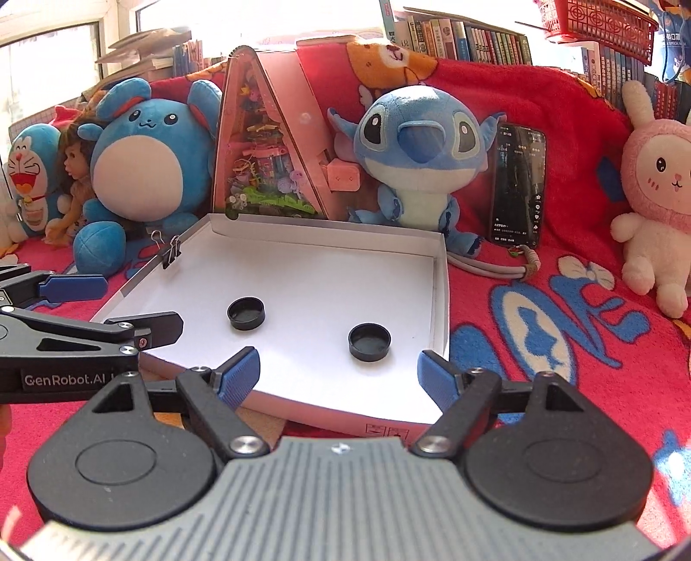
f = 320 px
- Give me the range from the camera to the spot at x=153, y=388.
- approx. 7.8 cm
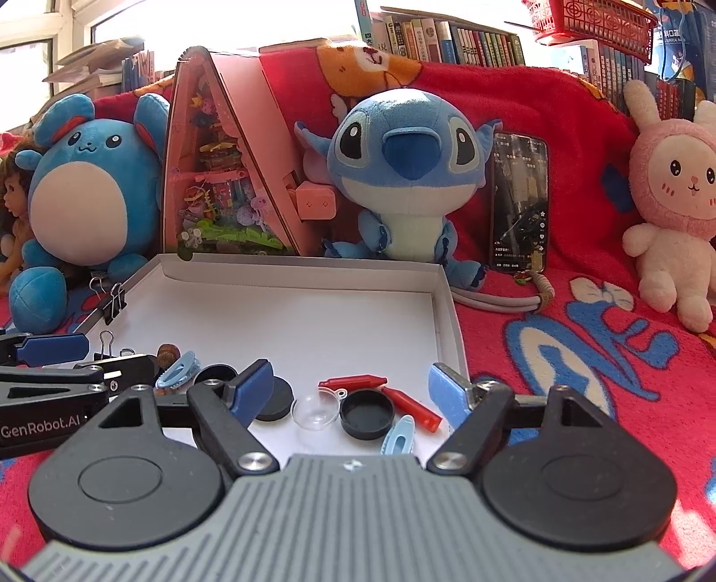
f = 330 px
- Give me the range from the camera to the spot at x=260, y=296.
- approx. 30.7 cm
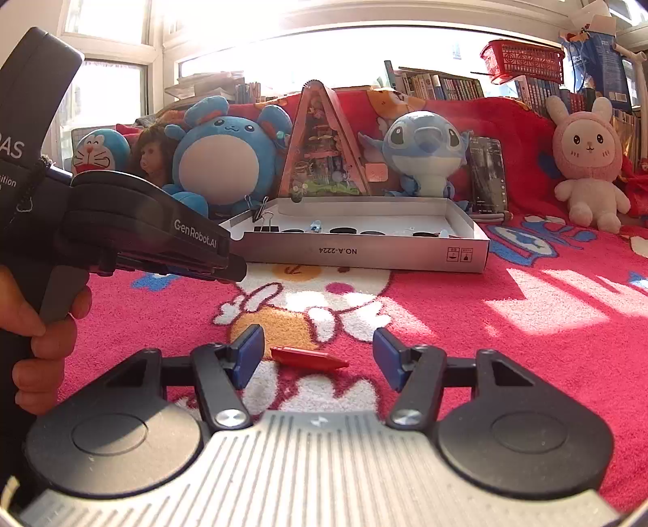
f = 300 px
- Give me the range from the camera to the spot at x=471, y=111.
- approx. 52.4 cm
